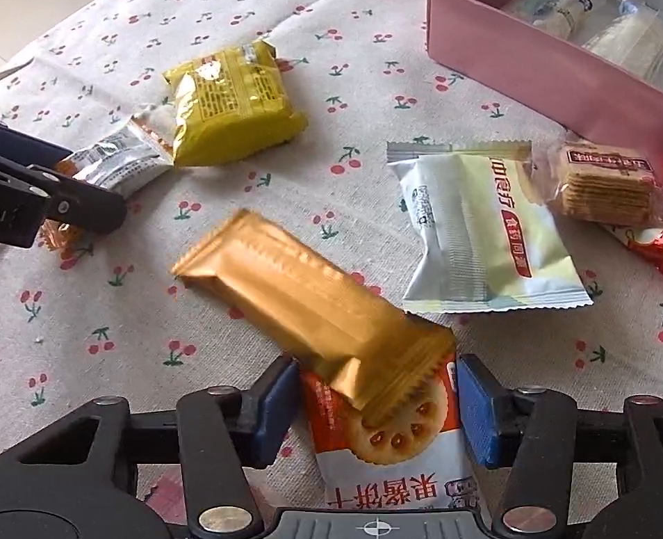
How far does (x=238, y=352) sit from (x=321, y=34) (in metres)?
0.205

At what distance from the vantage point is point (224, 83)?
0.235 m

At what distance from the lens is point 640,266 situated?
0.185m

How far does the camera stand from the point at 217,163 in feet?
0.748

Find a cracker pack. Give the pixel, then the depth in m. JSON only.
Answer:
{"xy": [607, 184], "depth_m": 0.175}

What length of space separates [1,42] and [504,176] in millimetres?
1447

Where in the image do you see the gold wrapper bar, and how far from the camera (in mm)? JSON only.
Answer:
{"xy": [308, 306], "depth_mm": 142}

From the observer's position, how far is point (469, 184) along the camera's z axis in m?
0.193

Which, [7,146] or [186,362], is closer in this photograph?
[186,362]

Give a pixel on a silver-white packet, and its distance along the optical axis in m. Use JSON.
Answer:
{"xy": [482, 229], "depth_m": 0.181}

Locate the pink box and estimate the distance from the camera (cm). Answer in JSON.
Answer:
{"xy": [621, 104], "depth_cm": 19.6}

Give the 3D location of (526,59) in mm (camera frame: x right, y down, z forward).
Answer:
(91, -99, 219)

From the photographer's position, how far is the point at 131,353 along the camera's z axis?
180mm

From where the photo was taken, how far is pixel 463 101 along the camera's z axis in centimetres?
24.4

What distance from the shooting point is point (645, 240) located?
17.8 cm

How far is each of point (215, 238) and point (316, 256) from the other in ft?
0.132

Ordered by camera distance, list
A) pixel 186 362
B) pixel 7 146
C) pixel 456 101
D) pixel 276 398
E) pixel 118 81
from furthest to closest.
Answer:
1. pixel 118 81
2. pixel 456 101
3. pixel 7 146
4. pixel 186 362
5. pixel 276 398

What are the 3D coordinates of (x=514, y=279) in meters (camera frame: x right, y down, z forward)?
(0.063, 0.004, 0.172)

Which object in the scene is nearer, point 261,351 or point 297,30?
point 261,351

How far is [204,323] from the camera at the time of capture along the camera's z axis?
18.5 centimetres

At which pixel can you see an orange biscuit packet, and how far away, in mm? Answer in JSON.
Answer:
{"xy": [392, 459], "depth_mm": 123}

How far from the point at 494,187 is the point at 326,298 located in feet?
0.292
